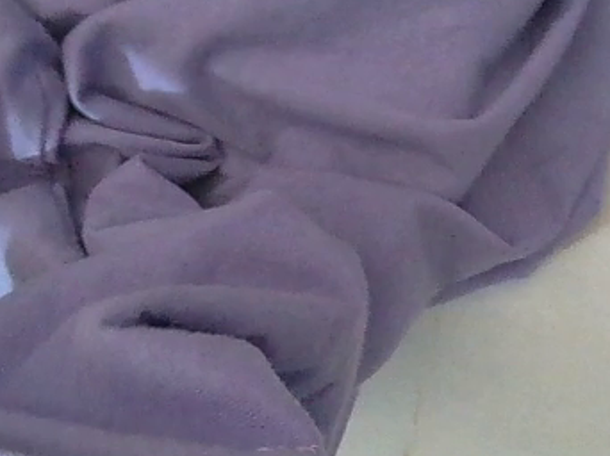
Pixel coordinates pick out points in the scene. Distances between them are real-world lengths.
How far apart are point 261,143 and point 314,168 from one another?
0.059 ft

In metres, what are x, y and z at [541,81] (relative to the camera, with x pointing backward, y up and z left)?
(-0.195, 0.040, -0.065)

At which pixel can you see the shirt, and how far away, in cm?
(272, 81), 19.7 cm

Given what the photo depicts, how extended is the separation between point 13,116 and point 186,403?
0.139 metres

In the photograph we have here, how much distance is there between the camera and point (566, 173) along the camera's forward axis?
207mm

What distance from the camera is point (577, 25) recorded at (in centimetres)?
20.6

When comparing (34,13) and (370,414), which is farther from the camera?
(370,414)

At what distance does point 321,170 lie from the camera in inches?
8.06

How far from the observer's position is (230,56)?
197mm

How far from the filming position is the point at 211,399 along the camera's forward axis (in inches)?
3.92

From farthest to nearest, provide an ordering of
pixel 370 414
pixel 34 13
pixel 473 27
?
pixel 370 414 → pixel 34 13 → pixel 473 27

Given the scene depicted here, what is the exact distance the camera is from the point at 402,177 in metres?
0.200

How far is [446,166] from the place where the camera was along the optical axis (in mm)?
197

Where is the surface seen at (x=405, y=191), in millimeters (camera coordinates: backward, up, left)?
(-196, 10, -28)

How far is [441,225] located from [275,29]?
2.77 inches

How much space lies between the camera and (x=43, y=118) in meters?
0.209

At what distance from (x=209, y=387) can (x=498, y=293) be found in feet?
0.486
